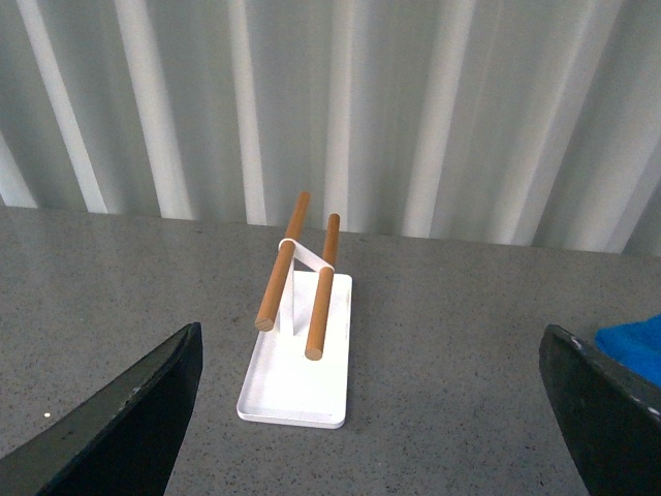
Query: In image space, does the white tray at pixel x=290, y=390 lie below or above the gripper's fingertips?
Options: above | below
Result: below
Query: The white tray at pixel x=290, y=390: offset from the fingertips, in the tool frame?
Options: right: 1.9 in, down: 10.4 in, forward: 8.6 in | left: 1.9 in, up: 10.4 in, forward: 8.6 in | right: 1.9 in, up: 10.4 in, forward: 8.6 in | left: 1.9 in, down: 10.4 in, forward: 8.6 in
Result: left: 1.9 in, down: 10.4 in, forward: 8.6 in
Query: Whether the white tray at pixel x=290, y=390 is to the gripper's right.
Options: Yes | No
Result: No
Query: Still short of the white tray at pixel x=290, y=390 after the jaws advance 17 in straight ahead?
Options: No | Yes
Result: No
